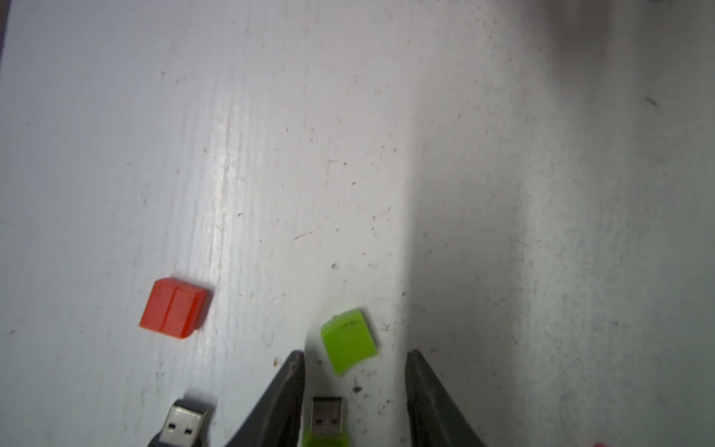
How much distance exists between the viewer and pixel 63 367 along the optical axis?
9.3 centimetres

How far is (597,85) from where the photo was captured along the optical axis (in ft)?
0.409

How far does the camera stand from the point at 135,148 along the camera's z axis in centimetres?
9.9

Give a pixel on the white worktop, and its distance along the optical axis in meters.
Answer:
[386,155], 0.111 meters

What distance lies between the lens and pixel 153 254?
3.87 inches

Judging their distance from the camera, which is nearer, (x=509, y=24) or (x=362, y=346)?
(x=362, y=346)

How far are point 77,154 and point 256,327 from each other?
9.3 cm

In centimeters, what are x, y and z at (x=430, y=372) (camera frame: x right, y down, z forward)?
(2.5, 4.6, 8.2)

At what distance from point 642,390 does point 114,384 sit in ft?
0.765

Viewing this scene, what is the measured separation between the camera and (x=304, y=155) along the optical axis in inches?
4.19

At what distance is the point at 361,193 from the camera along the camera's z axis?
0.356ft

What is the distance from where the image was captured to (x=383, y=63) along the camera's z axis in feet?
0.367

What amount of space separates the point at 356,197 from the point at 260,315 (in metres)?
0.060

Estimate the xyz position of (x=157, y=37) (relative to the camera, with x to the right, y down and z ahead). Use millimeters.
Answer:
(-80, -69, 101)

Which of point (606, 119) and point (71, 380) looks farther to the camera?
point (606, 119)

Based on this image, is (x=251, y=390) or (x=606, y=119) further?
(x=606, y=119)

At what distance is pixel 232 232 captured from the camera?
102mm

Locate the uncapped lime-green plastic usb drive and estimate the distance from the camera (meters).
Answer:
[328, 419], 0.098 meters

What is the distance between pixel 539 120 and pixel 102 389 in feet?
0.697
